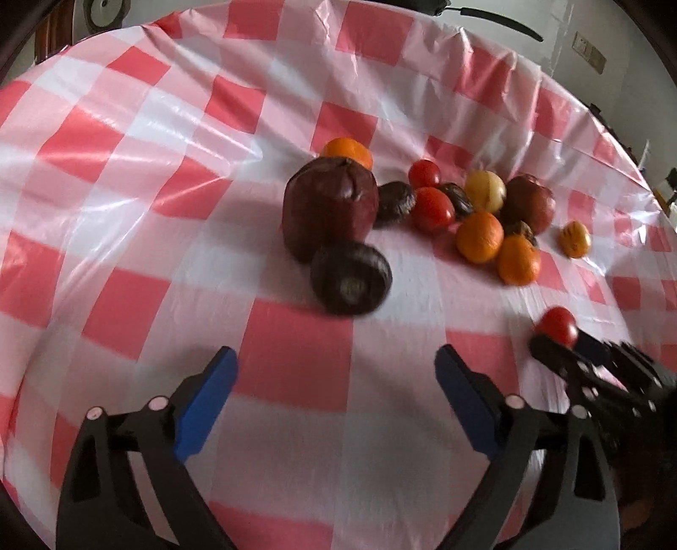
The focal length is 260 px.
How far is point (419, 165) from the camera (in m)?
0.214
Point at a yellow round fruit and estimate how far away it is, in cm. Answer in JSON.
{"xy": [485, 190], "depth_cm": 20.2}
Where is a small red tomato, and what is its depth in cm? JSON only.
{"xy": [424, 172], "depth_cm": 21.2}
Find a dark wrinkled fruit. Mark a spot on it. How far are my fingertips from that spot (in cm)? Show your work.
Where the fingertips would meet: at (337, 346), depth ≈ 13.1 cm
Dark wrinkled fruit: at (351, 276), depth ≈ 12.6 cm
Forward = object depth − fingertip depth = 12.6 − 13.1 = -0.5 cm
Right of the fingertips ≈ 0.7 cm
Down from the fingertips ≈ -3.6 cm
Total distance = √(forward² + right² + down²) = √((-0.5)² + 0.7² + (-3.6)²) = 3.7 cm
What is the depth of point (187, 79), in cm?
15.8
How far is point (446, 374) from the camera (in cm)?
9.8
